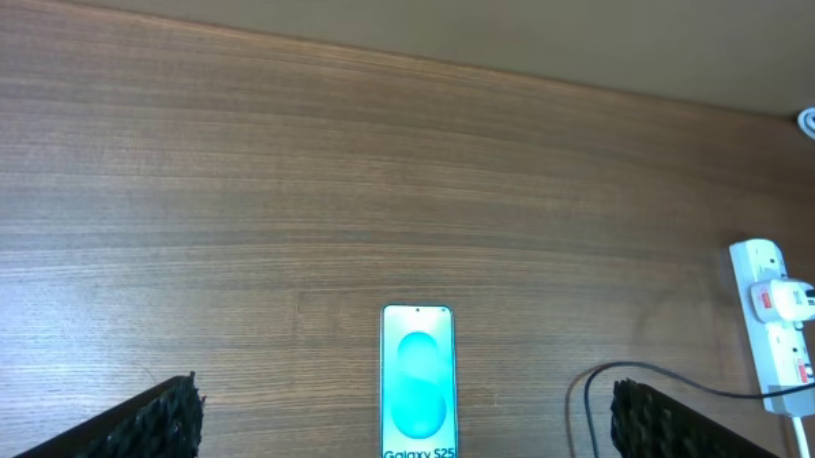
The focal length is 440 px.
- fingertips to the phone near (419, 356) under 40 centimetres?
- Yes
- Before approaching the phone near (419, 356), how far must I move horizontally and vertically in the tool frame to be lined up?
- Right: 0.4 centimetres, down: 20.2 centimetres
